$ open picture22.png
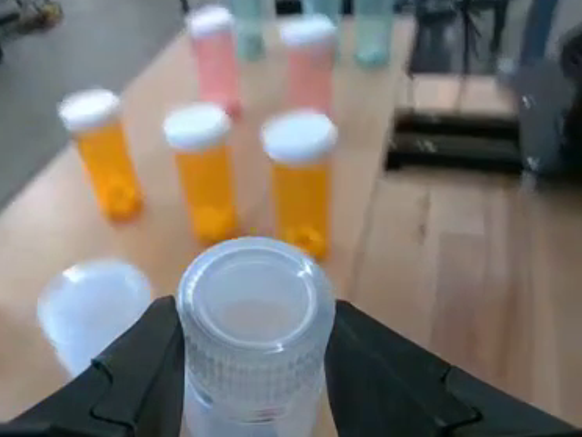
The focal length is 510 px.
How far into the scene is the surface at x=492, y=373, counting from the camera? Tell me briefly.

The surface at x=492, y=373 sits 0.35 m from the camera.

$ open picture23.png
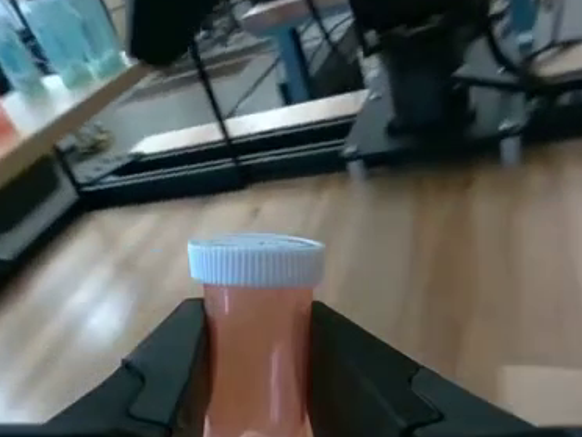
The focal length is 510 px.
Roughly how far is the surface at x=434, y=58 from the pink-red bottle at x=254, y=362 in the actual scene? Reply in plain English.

Straight-line distance, the surface at x=434, y=58 to the pink-red bottle at x=254, y=362: 0.35 m.

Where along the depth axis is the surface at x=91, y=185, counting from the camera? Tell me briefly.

The surface at x=91, y=185 is at a depth of 0.56 m.

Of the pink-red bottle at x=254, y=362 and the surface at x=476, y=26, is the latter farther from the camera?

Yes

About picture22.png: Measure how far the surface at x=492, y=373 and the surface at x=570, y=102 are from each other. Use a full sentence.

Measured in 3D, the distance from the surface at x=492, y=373 to the surface at x=570, y=102 is 0.32 m.

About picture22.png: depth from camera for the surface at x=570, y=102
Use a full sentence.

The camera is separated from the surface at x=570, y=102 by 0.54 m.

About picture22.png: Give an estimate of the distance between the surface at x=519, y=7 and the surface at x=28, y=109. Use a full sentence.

Measured in 3D, the distance from the surface at x=519, y=7 to the surface at x=28, y=109 is 2.53 m.

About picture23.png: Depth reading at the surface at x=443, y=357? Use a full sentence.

In camera coordinates, the surface at x=443, y=357 has a depth of 0.25 m.

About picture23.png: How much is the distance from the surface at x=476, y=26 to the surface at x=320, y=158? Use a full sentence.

A string stretched from the surface at x=476, y=26 to the surface at x=320, y=158 would measure 0.15 m.

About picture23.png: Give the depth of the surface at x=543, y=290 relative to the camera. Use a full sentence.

The estimated depth of the surface at x=543, y=290 from the camera is 0.27 m.

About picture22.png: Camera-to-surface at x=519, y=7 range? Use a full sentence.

From the lens, the surface at x=519, y=7 is about 2.64 m away.

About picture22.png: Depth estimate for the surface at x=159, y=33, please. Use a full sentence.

Measured from the camera, the surface at x=159, y=33 is 3.20 m away.

